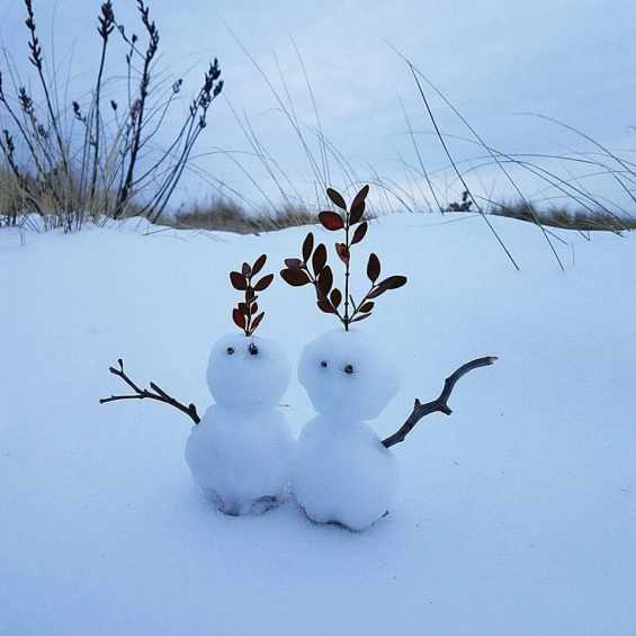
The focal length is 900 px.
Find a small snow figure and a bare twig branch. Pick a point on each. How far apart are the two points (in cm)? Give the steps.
Small snow figure: at (345, 388), depth ≈ 63.8 cm
Bare twig branch: at (437, 402), depth ≈ 65.3 cm
Gap in the image plane ≈ 6.8 cm
Depth gap = 65.3 − 63.8 = 1.5 cm
Total distance = √(gap in the image plane² + depth gap²) = √(6.8² + 1.5²) = 7.0 cm
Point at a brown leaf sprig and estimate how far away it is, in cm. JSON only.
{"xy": [343, 252], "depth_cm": 65.3}
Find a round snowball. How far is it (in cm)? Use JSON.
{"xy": [343, 473], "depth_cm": 65.5}
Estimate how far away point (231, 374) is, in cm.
65.4
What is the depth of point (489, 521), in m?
0.70
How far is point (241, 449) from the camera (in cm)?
66.6
